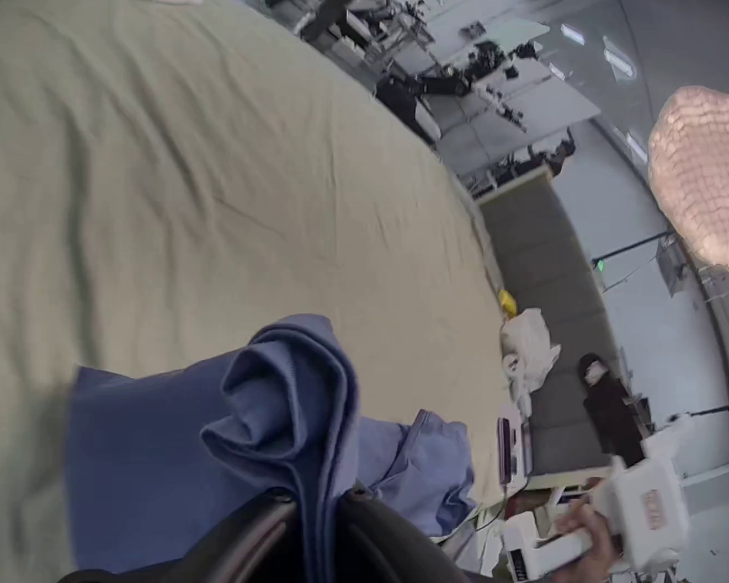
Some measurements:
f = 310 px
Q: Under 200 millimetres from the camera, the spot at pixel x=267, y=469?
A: Yes
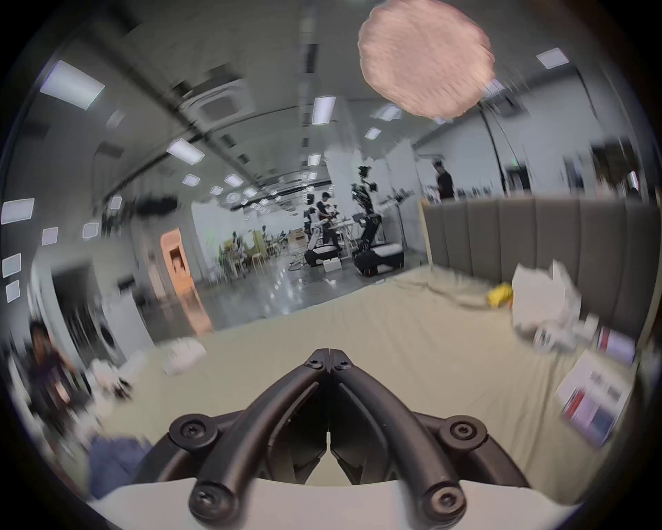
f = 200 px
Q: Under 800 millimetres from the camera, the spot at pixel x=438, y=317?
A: Yes
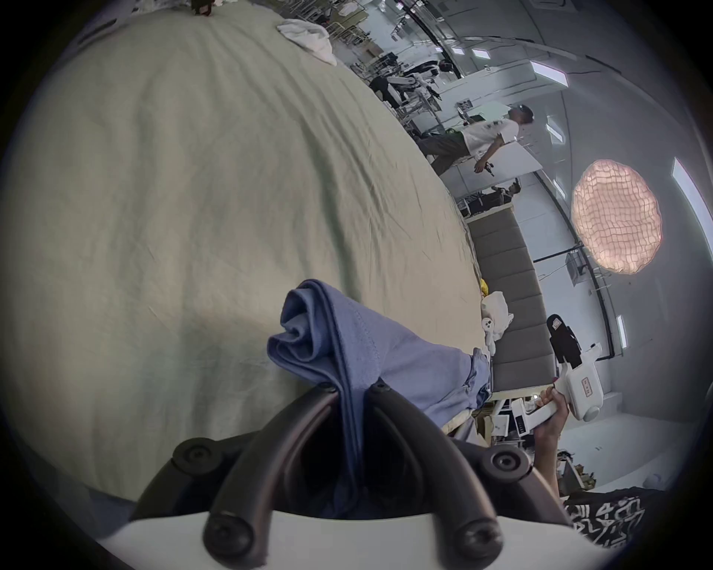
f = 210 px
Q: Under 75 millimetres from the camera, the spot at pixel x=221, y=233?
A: No
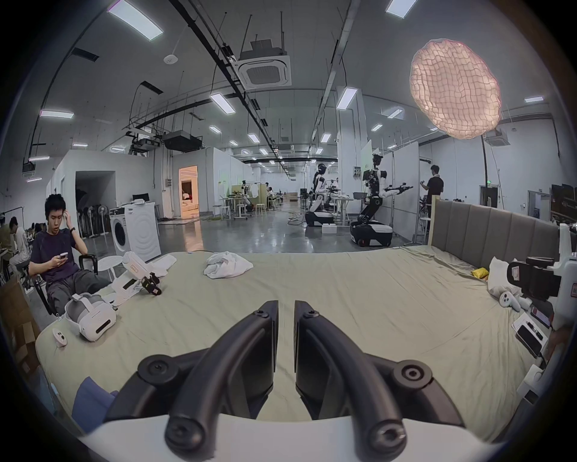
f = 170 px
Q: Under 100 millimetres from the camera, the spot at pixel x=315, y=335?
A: Yes
